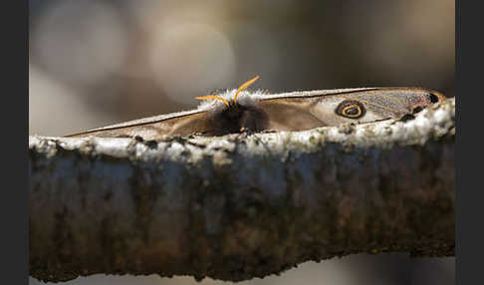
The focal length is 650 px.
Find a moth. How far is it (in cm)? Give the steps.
Position in the image: (276, 112)
Edge pixels: (67, 136), (443, 97)
Size in pixels = sqrt((443 - 67)**2 + (136 - 97)**2) = 378 px
Actual size ~ 6.4 cm
Depth = focal length * actual size / size in pixels = 650 * 6.4 / 378 = 11.0 cm
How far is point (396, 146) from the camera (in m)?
0.08
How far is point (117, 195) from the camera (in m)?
0.08
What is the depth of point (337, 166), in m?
0.08
